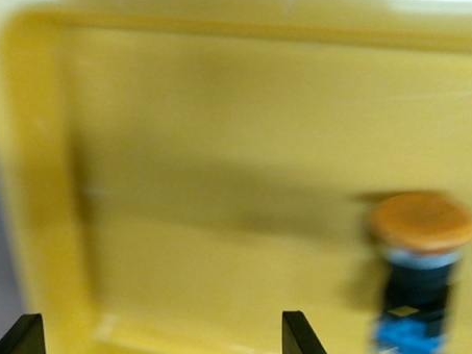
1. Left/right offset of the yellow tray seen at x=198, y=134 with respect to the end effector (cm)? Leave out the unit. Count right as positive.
+1.5
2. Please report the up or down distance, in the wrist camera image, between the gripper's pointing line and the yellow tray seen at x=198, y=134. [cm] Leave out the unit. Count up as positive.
+7.4
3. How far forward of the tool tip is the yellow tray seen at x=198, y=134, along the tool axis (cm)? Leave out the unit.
4.3
